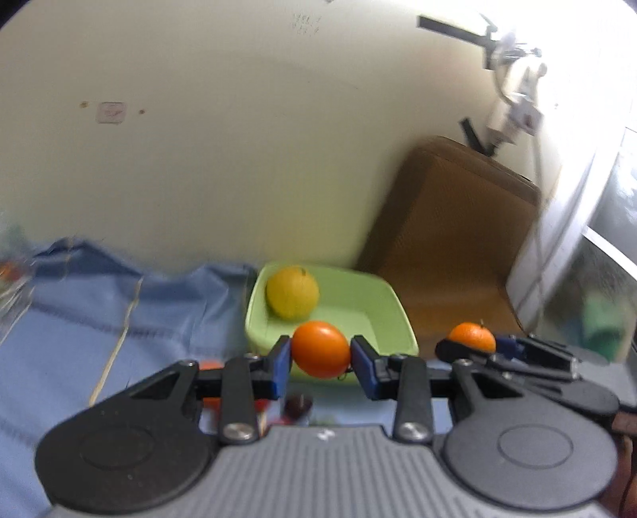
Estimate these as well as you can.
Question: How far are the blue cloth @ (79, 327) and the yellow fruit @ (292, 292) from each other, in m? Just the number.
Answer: 0.255

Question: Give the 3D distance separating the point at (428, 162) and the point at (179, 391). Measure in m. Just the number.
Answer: 0.358

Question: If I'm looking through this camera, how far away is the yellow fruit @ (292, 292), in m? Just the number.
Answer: 0.337

